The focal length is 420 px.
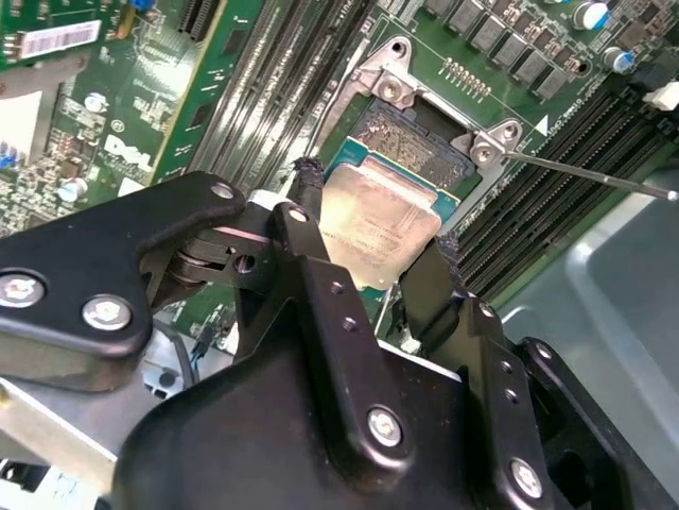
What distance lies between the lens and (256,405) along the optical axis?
6.2 cm

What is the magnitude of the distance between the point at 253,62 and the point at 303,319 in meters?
0.117

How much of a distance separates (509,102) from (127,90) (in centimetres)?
15.2

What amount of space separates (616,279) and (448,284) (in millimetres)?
91

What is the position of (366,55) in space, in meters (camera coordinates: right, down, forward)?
(0.011, -0.073, 0.156)

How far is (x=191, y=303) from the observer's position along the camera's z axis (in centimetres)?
23.2

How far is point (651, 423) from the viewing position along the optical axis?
134mm

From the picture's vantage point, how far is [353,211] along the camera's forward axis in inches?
5.58

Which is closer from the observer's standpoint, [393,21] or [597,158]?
[393,21]

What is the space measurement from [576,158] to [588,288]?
5.6 cm

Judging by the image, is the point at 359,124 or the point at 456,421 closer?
the point at 456,421

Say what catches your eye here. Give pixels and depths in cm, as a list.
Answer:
- thin metal rod (588, 174): 12.8 cm
- cpu (375, 225): 14.5 cm

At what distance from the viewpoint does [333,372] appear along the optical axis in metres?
0.067

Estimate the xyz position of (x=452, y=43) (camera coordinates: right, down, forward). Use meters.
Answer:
(0.042, -0.076, 0.152)

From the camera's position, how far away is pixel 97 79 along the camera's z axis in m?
0.167

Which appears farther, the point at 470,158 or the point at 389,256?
the point at 470,158

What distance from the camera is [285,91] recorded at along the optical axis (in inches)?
6.45

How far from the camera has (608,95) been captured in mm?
156
